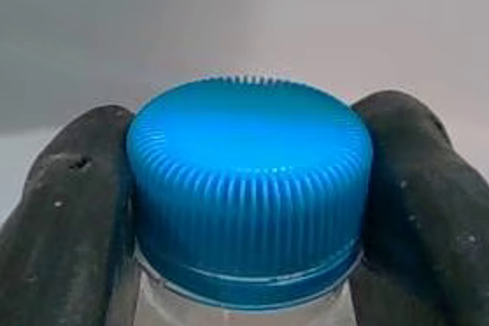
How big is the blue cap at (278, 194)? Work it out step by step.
Real size: about 2.6 cm
Opposite edges: (137, 194), (365, 194)
Size in pixels = 365 - 137 = 228 px
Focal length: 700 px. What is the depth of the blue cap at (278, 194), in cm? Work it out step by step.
Depth = focal length * real size / size in pixels = 700 * 2.6 / 228 = 8.0 cm
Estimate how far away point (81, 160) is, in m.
0.079
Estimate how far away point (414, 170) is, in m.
0.075
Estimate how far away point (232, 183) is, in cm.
7.5
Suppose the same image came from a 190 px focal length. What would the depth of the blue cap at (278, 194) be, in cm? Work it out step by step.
Depth = focal length * real size / size in pixels = 190 * 2.6 / 228 = 2.2 cm
